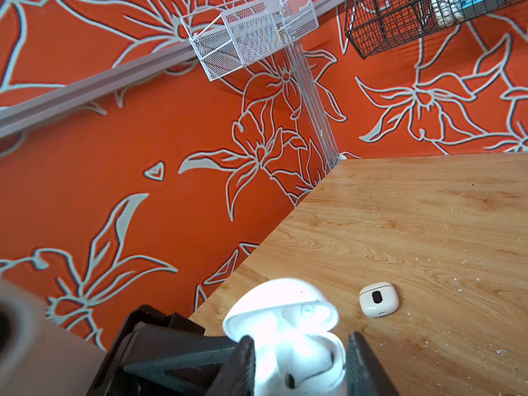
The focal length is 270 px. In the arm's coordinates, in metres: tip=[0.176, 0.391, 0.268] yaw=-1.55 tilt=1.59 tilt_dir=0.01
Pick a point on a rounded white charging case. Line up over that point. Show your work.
Rounded white charging case: at (283, 313)
Spot straight below the gripper: (311, 364)
Gap right in the image: about -0.006 m
Gap up in the image: about 0.013 m
Image right, in the arm's axes = (cos(yaw), sin(yaw)) = (cos(-1.55), sin(-1.55)) = (0.021, -1.000)
Image up, in the arm's axes = (-sin(yaw), cos(yaw)) = (1.000, 0.021)
Move = gap right * image right + gap up * image up = -0.006 * (0.021, -1.000) + 0.013 * (1.000, 0.021) = (0.013, 0.006) m
New position = tip + move = (0.176, 0.391) + (0.013, 0.006) = (0.189, 0.397) m
Distance to move = sqrt(0.013^2 + 0.006^2) = 0.014 m
Lined up already (within 0.02 m)? 0.014 < 0.02, so yes
